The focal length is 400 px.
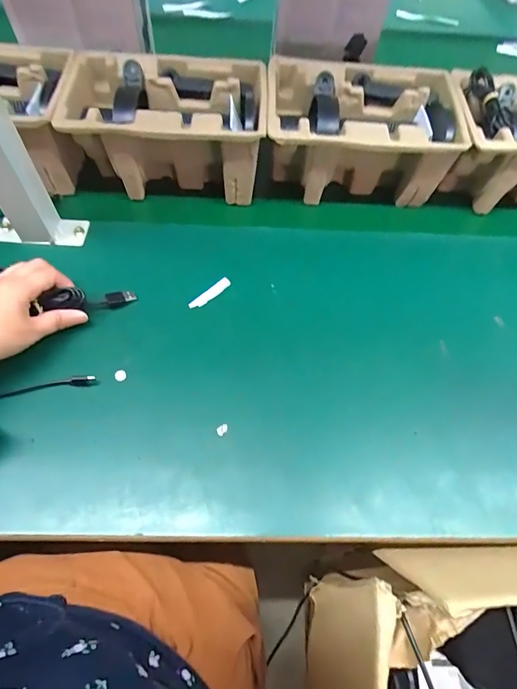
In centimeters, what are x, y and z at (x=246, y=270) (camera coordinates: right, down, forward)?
(-1.4, -8.4, 46.0)

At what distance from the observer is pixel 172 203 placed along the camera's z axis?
53.0 centimetres

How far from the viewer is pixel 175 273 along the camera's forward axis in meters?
0.456

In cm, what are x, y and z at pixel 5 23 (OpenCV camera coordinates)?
(-30.8, -39.2, 49.4)

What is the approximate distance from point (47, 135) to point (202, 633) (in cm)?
51.9

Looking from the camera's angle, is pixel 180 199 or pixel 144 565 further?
pixel 180 199

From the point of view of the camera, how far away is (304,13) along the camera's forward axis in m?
0.517

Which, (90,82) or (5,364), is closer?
(5,364)

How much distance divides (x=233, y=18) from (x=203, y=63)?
0.388m

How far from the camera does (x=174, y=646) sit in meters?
0.322

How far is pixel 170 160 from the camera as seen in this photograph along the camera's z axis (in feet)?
1.544

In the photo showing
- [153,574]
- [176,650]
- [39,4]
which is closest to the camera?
[176,650]

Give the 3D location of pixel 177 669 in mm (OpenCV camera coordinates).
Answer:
(-62, 249, 309)

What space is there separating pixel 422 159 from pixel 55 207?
1.434 feet

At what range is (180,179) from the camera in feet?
1.713

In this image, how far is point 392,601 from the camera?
10.51 inches

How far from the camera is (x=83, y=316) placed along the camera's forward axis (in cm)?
41.5

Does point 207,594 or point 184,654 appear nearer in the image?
point 184,654

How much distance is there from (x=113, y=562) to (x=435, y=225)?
54.5cm

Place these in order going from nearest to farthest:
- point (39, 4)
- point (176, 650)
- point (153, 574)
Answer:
1. point (176, 650)
2. point (153, 574)
3. point (39, 4)

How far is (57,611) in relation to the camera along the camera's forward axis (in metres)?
0.192

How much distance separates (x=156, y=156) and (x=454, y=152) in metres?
0.335

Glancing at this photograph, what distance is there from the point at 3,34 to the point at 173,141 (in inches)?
11.86
